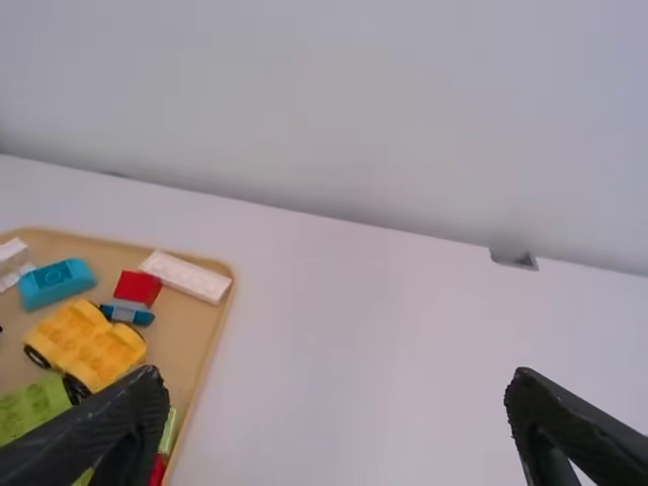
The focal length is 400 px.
Split the photo with one vertical cut so the green block located at (30, 408) and the white long brick located at (184, 276) land in different parts: is the green block located at (30, 408) in the right or left part?
Left.
Would the centre of the photo get closer to the yellow wheeled block located at (86, 339) if the yellow wheeled block located at (86, 339) were nudged slightly rightward?
Yes.
With x increasing rightward, is the step dx from the yellow wheeled block located at (86, 339) to the image centre positive?
Yes.
If you subtract the horizontal image position of the green block located at (30, 408) from that of the small red brick located at (137, 289), measured from the left edge, is the result positive?
Yes.
In a horizontally mirrored copy of this shot, the white long brick located at (184, 276) sits on which side of the turquoise brick located at (57, 285), left or right?
Left.
